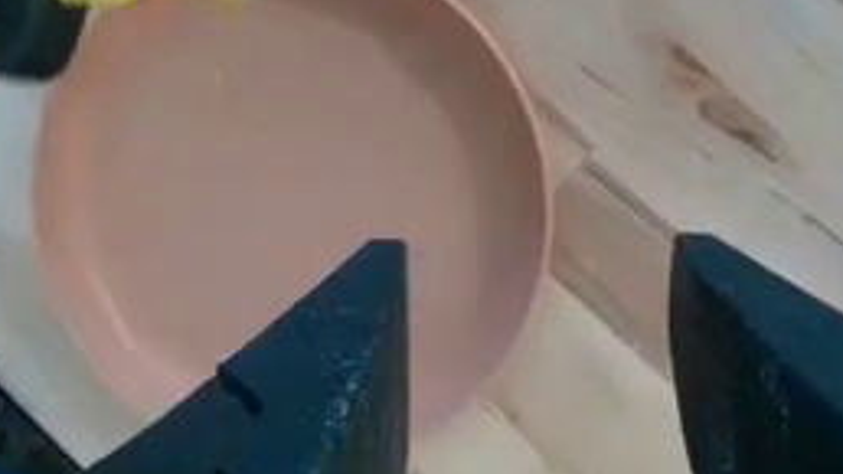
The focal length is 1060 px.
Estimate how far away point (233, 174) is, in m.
0.390
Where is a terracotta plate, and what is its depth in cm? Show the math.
Position in the image: (289, 119)
Edge pixels: (37, 167), (546, 192)
Apparent span = sqrt((546 - 37)^2 + (192 - 167)^2) = 510 px
Actual span ≈ 18.9 cm
Distance from the camera = focal length * actual span / apparent span = 1060 * 18.9 / 510 = 39.3 cm
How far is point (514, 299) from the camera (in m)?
0.373
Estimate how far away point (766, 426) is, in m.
0.080
